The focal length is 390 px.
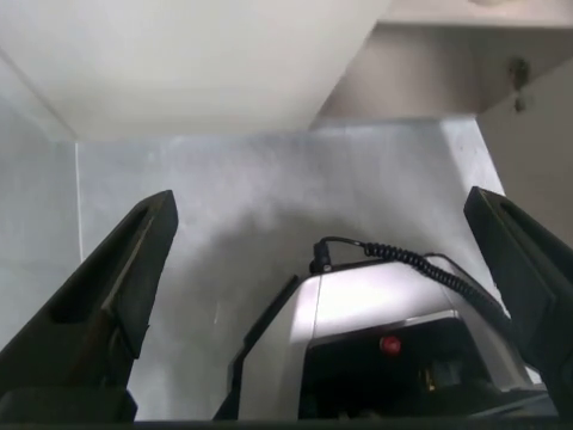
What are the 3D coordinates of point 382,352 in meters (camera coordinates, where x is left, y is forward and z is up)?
(-0.139, 0.563, -0.201)

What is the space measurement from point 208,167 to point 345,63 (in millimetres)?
384

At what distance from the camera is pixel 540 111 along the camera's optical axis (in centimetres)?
69.8

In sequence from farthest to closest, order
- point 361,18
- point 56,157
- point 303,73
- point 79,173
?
point 79,173, point 56,157, point 303,73, point 361,18

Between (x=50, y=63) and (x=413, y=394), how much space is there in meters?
0.63

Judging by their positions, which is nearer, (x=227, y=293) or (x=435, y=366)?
(x=435, y=366)

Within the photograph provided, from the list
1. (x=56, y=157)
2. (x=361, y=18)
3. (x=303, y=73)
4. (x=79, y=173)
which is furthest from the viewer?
(x=79, y=173)

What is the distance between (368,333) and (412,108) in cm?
45.3

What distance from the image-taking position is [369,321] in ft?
1.85

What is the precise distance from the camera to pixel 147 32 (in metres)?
0.40

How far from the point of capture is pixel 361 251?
60.5 cm

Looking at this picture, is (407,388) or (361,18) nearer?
(361,18)

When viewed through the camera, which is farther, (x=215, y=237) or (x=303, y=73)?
(x=215, y=237)

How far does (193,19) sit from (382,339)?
1.557ft

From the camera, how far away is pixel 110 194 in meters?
0.76

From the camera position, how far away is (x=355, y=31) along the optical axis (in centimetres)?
46.1

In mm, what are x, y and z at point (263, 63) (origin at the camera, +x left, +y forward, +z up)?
(30, 501, 192)

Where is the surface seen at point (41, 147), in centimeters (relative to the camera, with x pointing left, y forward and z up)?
(36.8, 59.1, 10.1)

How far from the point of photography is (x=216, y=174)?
0.81 metres

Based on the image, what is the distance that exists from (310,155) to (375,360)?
45.7 cm

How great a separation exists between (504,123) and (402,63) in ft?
0.78

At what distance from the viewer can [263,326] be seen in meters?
0.56

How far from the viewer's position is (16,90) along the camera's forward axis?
0.47 m
